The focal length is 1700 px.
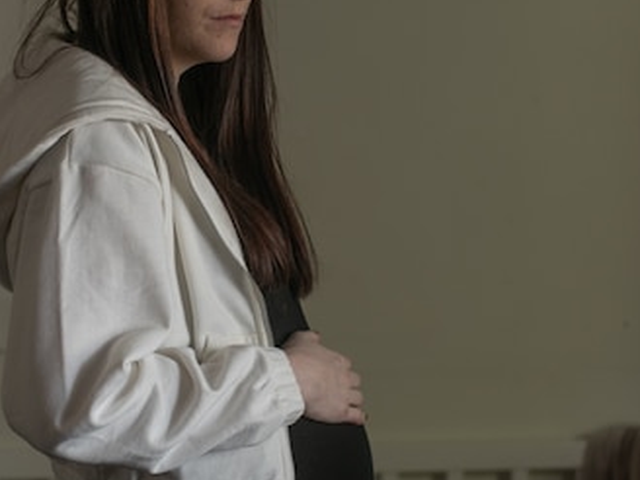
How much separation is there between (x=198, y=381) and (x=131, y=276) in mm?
91

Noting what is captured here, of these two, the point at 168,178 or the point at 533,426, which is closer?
the point at 168,178

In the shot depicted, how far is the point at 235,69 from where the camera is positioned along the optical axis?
1.50m

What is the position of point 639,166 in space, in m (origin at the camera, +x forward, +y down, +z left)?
(2.48, -0.11, -0.46)

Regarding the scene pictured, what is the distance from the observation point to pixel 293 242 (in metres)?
1.47

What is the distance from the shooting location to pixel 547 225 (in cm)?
248

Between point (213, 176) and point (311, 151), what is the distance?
1.06 m

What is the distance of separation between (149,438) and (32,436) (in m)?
0.09

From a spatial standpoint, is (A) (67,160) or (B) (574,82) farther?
(B) (574,82)

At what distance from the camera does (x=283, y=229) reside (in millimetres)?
1471

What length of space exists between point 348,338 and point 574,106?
47 centimetres

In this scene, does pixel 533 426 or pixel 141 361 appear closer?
pixel 141 361

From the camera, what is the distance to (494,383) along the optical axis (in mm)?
2499

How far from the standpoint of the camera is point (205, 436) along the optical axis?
1.23 meters

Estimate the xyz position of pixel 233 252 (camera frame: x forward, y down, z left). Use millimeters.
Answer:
(1329, 10, 68)

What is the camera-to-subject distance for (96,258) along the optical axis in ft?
4.02

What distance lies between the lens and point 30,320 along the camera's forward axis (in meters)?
1.22

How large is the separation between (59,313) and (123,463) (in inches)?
4.7

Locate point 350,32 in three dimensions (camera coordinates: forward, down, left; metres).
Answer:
(2.43, -0.30, -0.04)

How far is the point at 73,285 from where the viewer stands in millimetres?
1212

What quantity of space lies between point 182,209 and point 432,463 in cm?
124
